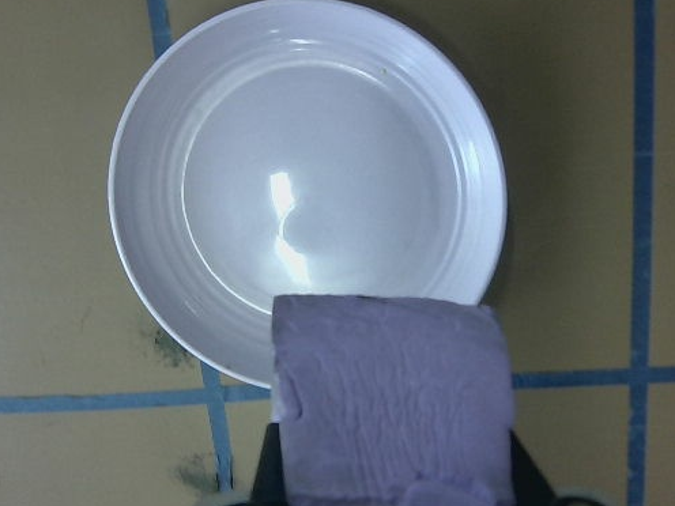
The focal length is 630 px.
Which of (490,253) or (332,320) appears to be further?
(490,253)

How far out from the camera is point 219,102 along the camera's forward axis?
322mm

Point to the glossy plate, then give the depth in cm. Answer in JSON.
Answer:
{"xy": [158, 231], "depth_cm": 33.7}

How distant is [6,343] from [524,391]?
302 mm

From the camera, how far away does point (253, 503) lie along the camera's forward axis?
0.392 feet

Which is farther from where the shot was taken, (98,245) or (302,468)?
(98,245)

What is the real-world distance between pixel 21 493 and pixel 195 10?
314 mm

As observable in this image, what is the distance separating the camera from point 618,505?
37.2 cm

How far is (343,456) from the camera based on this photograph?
0.456ft

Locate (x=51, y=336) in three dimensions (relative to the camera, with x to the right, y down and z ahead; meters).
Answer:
(-0.167, 0.049, 0.371)

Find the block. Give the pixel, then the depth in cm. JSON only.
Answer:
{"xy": [391, 408], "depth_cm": 14.5}

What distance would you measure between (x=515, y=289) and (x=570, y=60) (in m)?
0.122

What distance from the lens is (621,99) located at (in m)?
0.312

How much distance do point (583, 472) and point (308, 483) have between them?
28.7 centimetres

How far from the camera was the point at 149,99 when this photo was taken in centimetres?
31.0

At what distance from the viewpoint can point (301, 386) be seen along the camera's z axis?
0.485ft

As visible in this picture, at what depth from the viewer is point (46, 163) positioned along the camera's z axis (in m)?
0.343

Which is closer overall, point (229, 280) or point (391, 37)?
point (391, 37)

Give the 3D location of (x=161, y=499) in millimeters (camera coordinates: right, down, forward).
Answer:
(-108, 152, 394)
